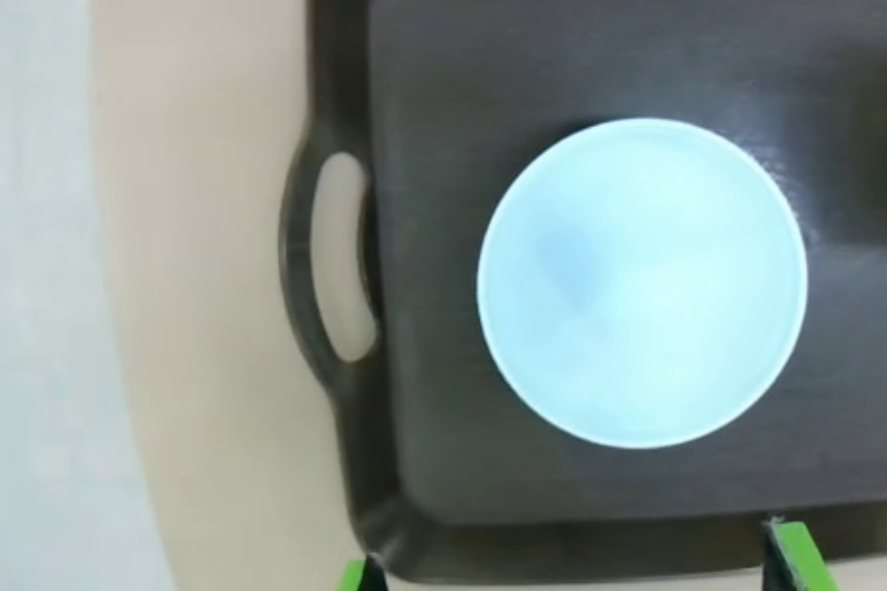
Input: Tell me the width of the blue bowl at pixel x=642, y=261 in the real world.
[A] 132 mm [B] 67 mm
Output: [A]
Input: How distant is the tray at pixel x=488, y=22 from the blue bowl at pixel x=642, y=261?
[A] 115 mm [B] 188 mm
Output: [A]
